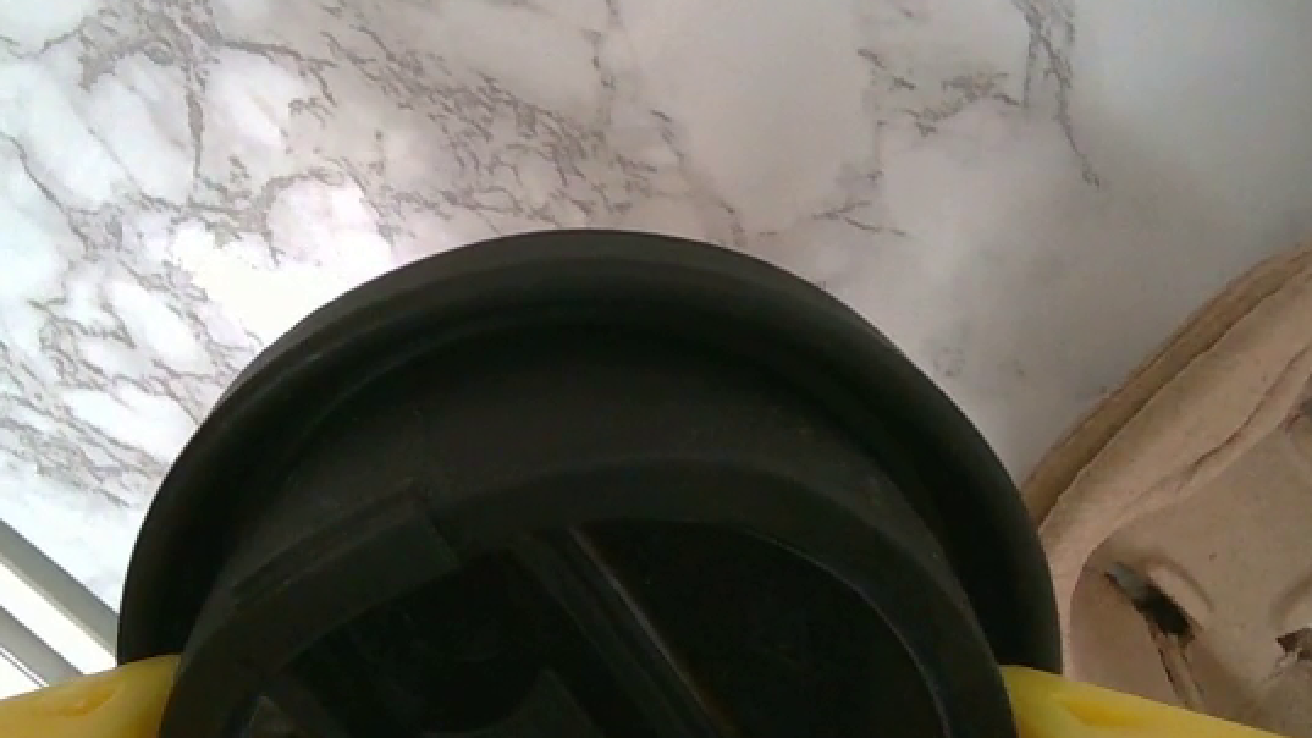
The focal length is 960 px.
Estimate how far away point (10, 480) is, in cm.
20.9
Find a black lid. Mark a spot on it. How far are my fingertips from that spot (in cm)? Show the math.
Where the fingertips would meet: pixel (587, 709), depth ≈ 9.3 cm
Black lid: pixel (585, 580), depth ≈ 7.4 cm
Forward = object depth - fingertip depth = 7.4 - 9.3 = -1.9 cm
Right of the fingertips ≈ 0.0 cm
Down from the fingertips ≈ -1.7 cm
Distance = sqrt(forward^2 + right^2 + down^2) = sqrt((-1.9)^2 + 0.0^2 + (-1.7)^2) = 2.5 cm
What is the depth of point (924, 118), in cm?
18.4
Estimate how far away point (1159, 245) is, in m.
0.19
